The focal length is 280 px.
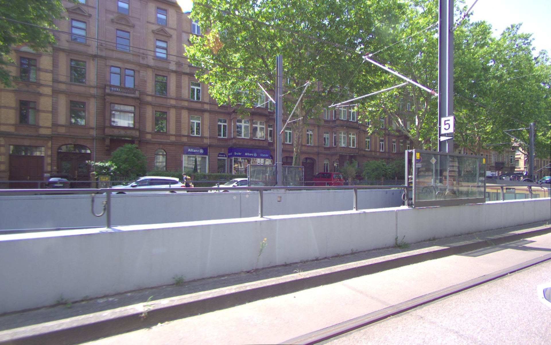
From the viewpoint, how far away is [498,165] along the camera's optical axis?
221 feet

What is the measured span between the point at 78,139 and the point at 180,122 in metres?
9.34

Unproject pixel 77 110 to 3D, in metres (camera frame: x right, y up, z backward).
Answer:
(-21.52, 6.62, -30.41)

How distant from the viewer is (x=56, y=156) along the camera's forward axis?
2528cm

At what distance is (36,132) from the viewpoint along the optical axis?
79.3ft

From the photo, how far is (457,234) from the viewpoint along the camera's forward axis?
6.72 meters

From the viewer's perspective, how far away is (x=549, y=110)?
1663 inches

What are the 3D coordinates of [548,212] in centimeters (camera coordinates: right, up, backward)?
(963, -128, -1003)

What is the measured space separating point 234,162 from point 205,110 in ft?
31.0

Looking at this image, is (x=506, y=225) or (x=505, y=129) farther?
(x=505, y=129)

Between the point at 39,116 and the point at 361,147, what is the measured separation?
39.4 metres

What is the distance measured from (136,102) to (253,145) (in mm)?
12776

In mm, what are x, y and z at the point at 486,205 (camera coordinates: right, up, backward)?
(5708, -809, -7723)

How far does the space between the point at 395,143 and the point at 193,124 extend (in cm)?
3436

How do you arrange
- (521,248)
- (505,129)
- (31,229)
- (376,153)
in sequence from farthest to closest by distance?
1. (376,153)
2. (505,129)
3. (31,229)
4. (521,248)

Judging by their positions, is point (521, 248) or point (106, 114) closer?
point (521, 248)

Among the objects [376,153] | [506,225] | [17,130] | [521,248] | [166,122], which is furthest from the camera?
[376,153]

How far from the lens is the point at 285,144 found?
37387mm

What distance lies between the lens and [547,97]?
43426mm

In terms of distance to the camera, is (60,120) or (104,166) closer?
(104,166)

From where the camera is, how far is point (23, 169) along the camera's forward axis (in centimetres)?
2397

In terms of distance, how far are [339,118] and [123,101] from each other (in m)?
27.4

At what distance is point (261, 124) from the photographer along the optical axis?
1348 inches
